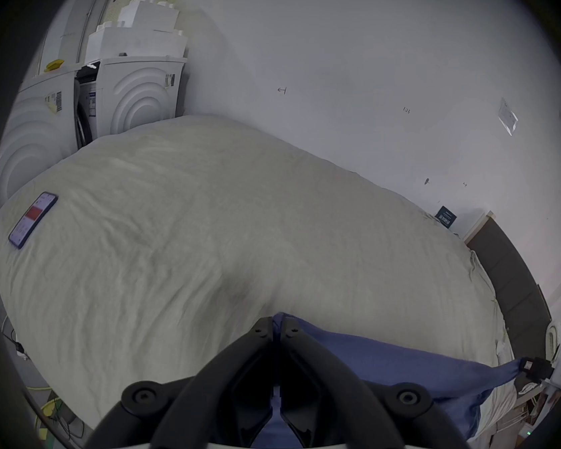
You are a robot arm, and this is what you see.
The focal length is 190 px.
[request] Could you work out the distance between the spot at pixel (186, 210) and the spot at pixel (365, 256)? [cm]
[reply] 41.2
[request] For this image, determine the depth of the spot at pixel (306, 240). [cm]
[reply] 39.7
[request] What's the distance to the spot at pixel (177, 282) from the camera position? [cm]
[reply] 24.0
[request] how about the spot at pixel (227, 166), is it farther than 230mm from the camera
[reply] yes
